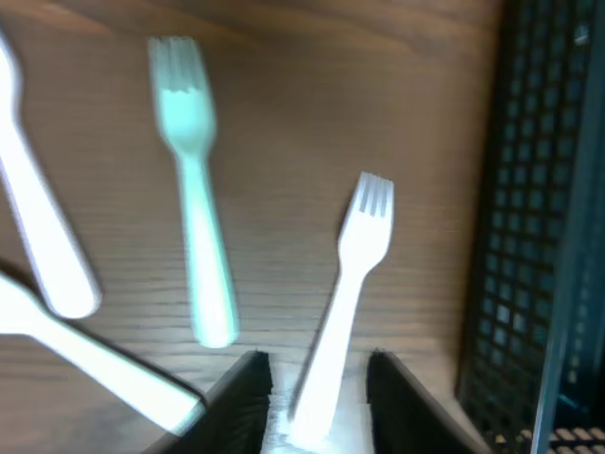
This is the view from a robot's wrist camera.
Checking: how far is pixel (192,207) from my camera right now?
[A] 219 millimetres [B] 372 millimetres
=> A
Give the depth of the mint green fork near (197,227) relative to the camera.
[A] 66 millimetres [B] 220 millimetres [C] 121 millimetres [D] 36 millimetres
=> B
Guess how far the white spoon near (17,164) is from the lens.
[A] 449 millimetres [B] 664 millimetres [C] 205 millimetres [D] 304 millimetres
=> C
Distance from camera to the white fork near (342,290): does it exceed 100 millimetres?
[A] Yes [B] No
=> A
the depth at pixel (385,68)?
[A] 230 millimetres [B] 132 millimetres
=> A
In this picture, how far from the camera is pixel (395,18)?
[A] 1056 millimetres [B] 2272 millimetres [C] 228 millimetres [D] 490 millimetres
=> C
